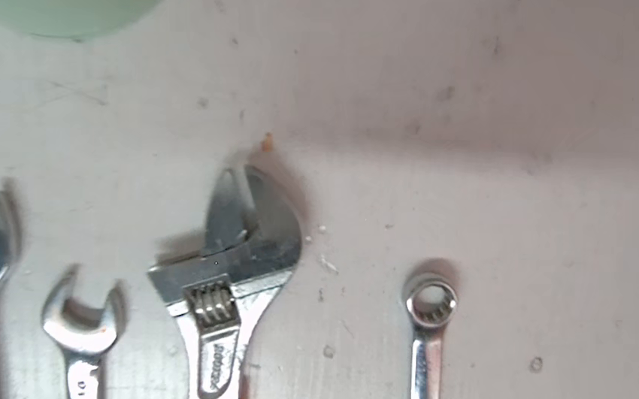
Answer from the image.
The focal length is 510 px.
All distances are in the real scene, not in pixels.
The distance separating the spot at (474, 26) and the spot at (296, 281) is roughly 10.4cm.
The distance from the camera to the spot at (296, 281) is 19.0cm.
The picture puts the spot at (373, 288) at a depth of 19.2cm.
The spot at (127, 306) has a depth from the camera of 18.5cm.
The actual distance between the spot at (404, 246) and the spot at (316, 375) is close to 5.7cm.
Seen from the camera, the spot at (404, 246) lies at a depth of 19.0cm.
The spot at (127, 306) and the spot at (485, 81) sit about 15.1cm from each other.
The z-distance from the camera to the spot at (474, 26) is 18.2cm.
